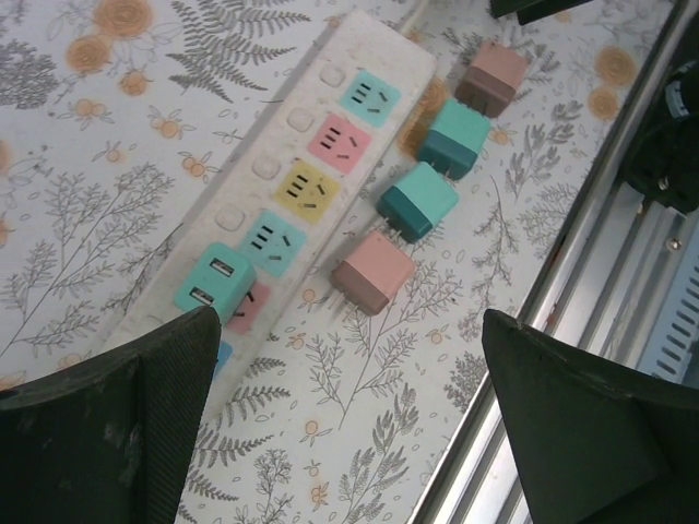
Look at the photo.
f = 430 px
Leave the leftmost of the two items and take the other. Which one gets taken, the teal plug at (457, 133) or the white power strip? The teal plug
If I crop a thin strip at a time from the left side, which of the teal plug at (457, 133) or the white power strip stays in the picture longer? The teal plug
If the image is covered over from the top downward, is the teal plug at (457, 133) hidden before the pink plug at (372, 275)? Yes
